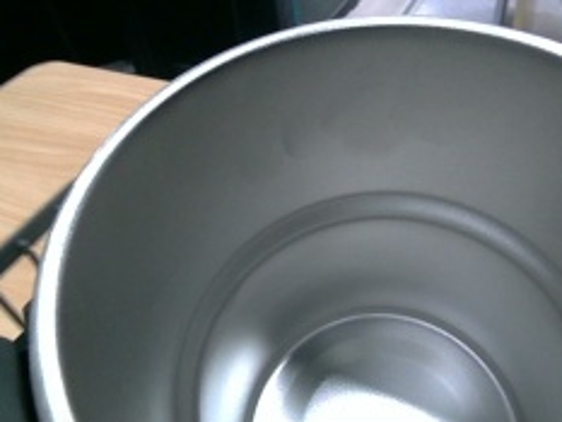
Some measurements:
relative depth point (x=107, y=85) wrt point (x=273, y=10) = -83.2 cm.
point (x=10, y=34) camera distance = 116.3 cm.
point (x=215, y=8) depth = 130.8 cm.
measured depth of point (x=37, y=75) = 53.1 cm.
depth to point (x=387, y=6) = 198.7 cm.
